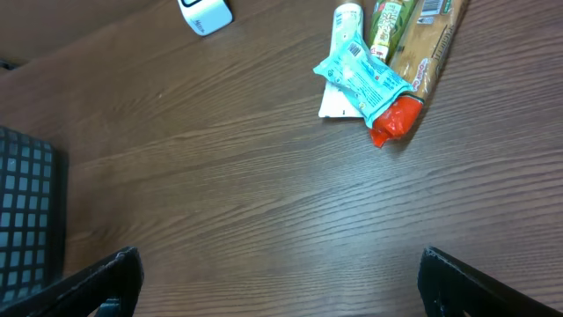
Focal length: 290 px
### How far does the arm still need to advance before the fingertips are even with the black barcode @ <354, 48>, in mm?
368 mm forward.

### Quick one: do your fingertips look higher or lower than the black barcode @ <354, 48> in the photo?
Lower.

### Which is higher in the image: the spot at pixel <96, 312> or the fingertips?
The fingertips.

